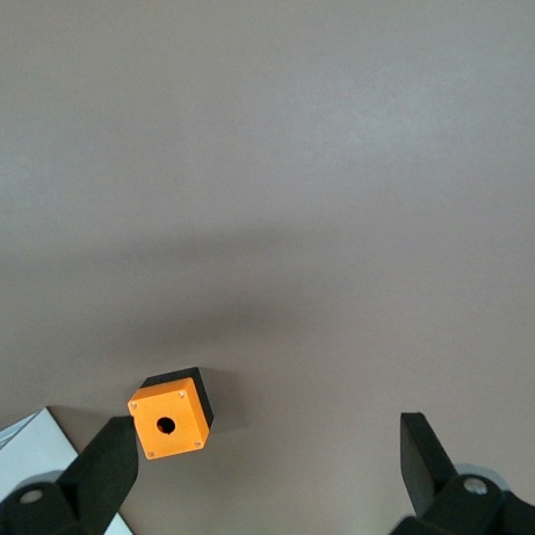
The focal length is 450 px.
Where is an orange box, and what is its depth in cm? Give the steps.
Position in the image: (171, 410)
Edges: (159, 374), (184, 452)
Apparent span = sqrt((184 - 159)**2 + (452 - 374)**2) = 82 px
True span ~ 9.7 cm
Distance from the camera = focal length * true span / apparent span = 450 * 9.7 / 82 = 53.2 cm
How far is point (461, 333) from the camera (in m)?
0.554
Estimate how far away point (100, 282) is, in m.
0.551
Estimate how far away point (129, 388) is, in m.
0.578
